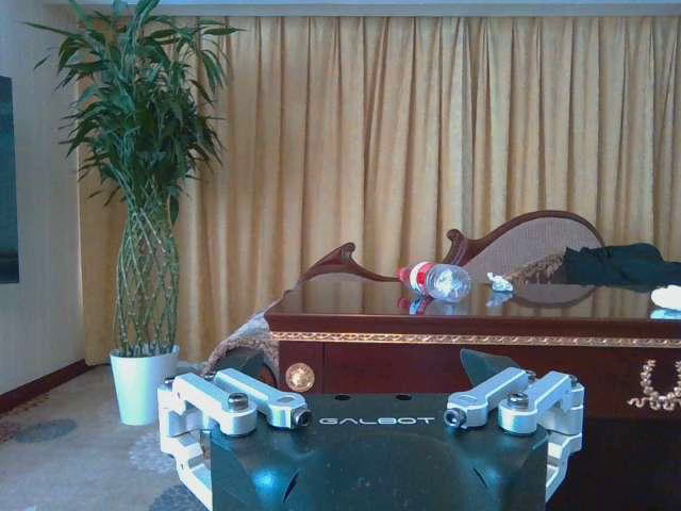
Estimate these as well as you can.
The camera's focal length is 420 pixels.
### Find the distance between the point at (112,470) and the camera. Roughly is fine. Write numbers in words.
one hundred sixty-one centimetres

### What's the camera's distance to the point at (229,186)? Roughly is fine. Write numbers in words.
two hundred sixty-seven centimetres

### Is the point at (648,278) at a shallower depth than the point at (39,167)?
yep

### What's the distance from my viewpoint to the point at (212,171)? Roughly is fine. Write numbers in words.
two hundred sixty-five centimetres

